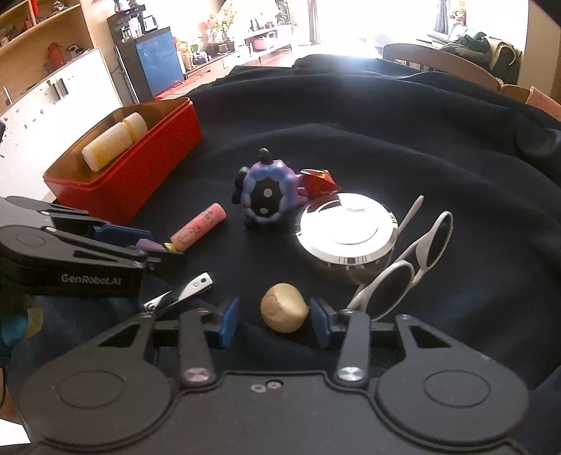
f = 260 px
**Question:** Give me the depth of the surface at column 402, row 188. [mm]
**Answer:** That's 221 mm.

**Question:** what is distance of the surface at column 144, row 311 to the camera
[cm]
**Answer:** Estimated at 17.6 cm.

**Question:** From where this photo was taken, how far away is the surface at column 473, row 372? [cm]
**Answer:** I'd say 4.7 cm.

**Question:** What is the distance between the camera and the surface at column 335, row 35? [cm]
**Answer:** The camera is 338.1 cm from the surface at column 335, row 35.

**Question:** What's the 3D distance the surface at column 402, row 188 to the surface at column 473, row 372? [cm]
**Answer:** Close to 20.3 cm.

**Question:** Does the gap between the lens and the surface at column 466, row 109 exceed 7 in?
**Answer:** Yes

